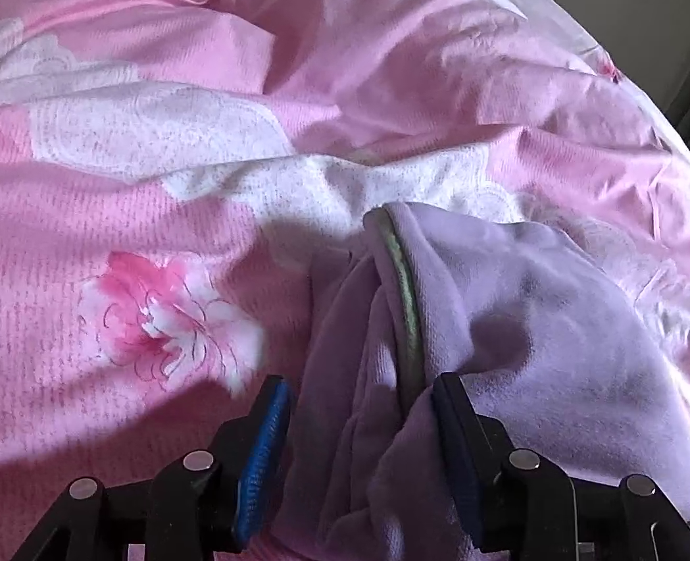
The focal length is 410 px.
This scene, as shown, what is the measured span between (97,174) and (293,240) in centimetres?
10.6

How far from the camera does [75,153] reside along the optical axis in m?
0.171

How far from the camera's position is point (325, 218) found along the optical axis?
215 millimetres

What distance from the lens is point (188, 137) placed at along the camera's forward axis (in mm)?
210

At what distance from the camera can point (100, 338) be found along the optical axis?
0.360ft

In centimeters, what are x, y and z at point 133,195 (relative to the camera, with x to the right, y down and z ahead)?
(-9.3, -3.7, 15.8)

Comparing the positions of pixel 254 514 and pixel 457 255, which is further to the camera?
pixel 457 255

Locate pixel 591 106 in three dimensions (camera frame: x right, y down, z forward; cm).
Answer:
(24.0, -17.1, 31.7)

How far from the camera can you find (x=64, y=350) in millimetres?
100

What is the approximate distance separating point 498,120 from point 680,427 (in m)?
0.278

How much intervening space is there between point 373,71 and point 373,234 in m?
0.231

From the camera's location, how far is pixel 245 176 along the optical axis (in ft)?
0.642

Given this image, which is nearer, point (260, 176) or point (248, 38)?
point (260, 176)

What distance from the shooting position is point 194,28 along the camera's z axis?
10.91 inches

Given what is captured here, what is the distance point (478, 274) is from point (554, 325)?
0.037 meters

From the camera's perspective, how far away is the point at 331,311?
0.477ft

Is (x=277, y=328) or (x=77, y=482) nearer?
(x=77, y=482)

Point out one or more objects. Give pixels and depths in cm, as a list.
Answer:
- pink floral duvet [36,296]: 10.2 cm
